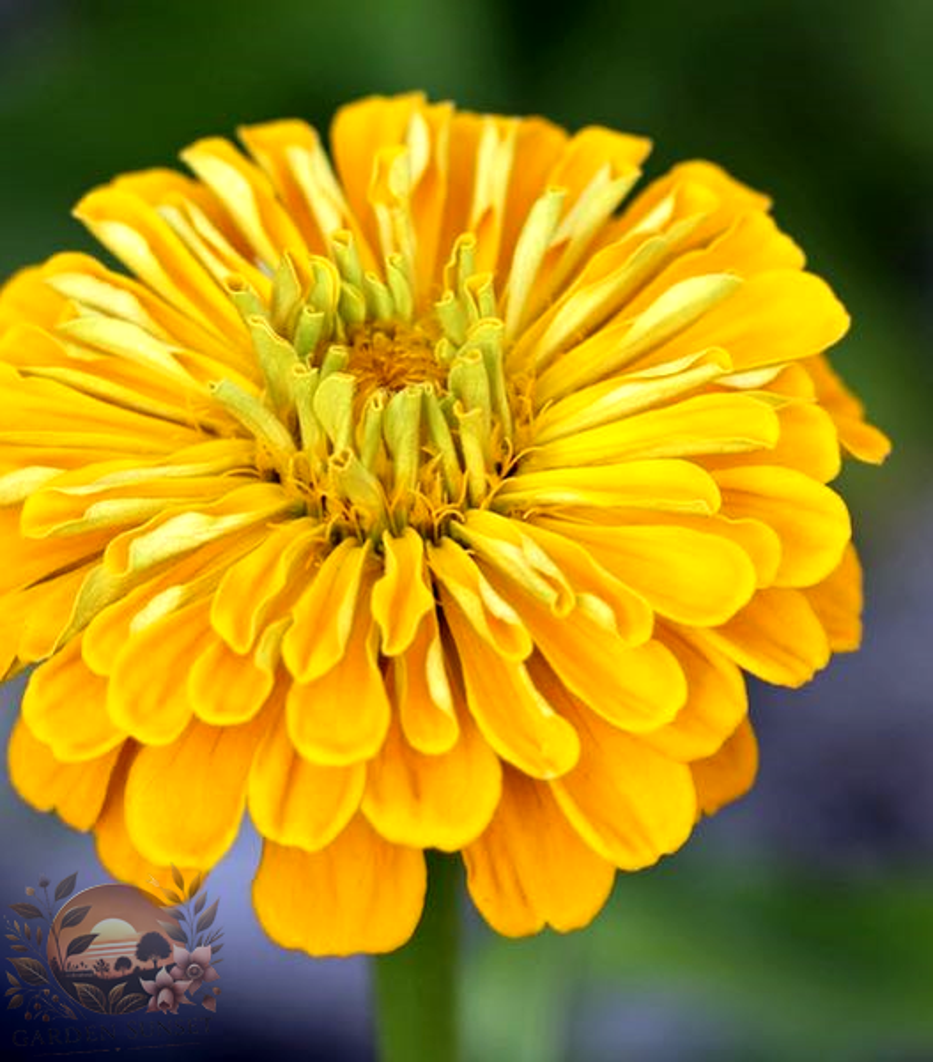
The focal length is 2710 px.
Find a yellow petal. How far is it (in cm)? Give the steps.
Position in the image: (668, 434)
Edges: (523, 462), (776, 416)
Span in pixels = sqrt((776 - 523)**2 + (462 - 416)**2) = 257 px
Real span ~ 2.4 cm
Depth = focal length * real span / span in pixels = 2710 * 2.4 / 257 = 25.3 cm
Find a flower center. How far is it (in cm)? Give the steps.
Position in the image: (379, 392)
Edges: (231, 278), (489, 491)
Span in pixels = sqrt((489 - 231)**2 + (491 - 278)**2) = 335 px
Real span ~ 3.1 cm
Depth = focal length * real span / span in pixels = 2710 * 3.1 / 335 = 25.1 cm
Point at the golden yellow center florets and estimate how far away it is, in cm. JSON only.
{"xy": [392, 358], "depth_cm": 26.0}
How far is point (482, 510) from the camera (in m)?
0.25
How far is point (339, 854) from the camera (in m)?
0.23
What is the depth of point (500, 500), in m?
0.25
